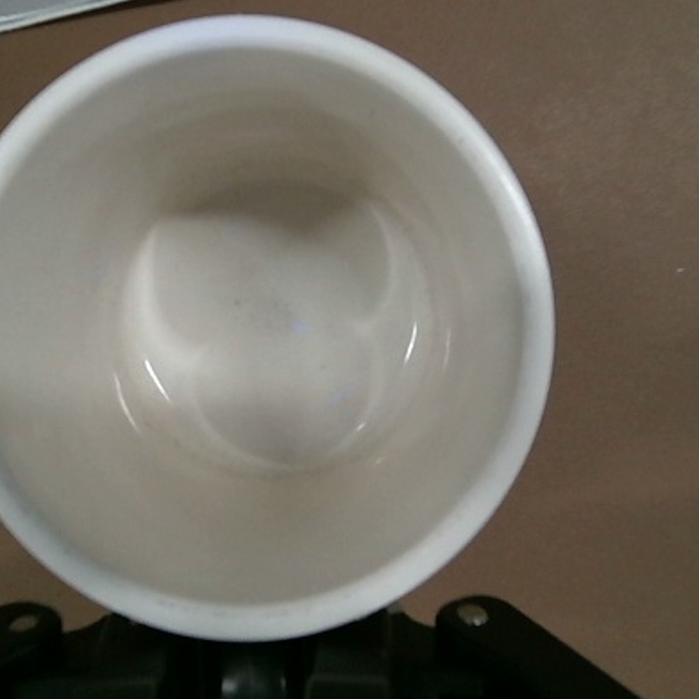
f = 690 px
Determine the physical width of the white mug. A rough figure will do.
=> About 9 cm
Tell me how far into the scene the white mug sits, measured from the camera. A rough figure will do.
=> About 19 cm
